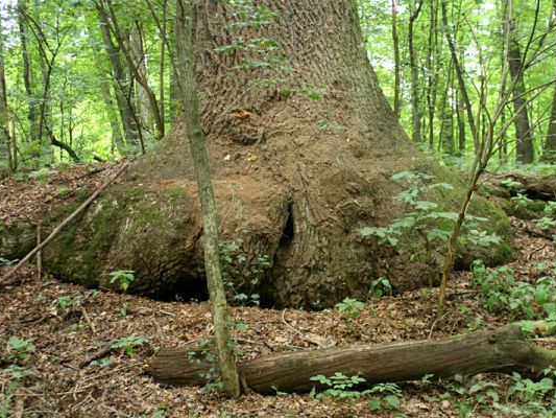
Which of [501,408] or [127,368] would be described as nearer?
[501,408]

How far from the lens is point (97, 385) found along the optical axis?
365cm

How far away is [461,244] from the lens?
4.70 meters

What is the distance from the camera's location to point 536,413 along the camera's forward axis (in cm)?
326

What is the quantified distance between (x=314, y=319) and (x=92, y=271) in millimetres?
2617

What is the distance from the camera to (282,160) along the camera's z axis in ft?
17.7

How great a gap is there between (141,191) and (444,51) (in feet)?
42.5

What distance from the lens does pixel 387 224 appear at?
17.3 ft

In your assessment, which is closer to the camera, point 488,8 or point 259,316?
point 259,316

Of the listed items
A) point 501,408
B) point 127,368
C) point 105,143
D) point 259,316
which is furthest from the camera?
point 105,143

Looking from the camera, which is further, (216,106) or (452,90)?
(452,90)

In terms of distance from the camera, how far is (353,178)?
17.5 feet

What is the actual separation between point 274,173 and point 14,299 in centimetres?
318

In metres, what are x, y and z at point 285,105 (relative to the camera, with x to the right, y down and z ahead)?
(0.10, -1.36, 5.73)

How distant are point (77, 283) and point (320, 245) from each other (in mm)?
2852

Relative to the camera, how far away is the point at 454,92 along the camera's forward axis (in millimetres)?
15633

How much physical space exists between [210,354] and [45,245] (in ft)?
8.66

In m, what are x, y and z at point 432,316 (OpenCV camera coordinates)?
(1.62, 1.12, 4.55)

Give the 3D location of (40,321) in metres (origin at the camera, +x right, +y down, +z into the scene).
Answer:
(-2.40, 1.13, 4.48)

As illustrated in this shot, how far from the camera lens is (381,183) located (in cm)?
544

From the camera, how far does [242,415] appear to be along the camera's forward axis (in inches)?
126

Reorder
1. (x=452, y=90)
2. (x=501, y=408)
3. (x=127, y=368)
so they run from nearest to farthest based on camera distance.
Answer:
(x=501, y=408) → (x=127, y=368) → (x=452, y=90)

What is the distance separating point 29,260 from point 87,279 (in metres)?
0.88
